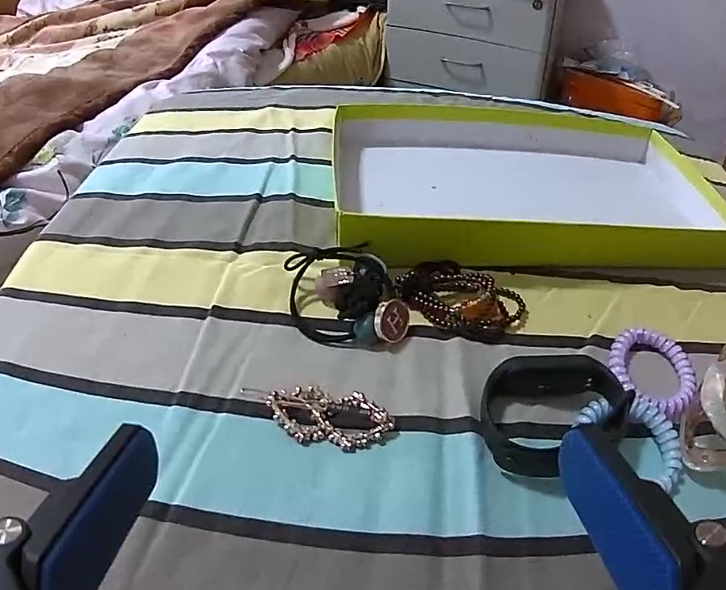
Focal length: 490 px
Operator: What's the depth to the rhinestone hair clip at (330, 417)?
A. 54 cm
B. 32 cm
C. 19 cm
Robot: C
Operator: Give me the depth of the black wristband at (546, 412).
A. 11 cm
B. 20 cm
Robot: B
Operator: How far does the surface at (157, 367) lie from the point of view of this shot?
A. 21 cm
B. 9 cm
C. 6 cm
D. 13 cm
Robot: A
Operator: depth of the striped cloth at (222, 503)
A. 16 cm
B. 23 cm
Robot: A
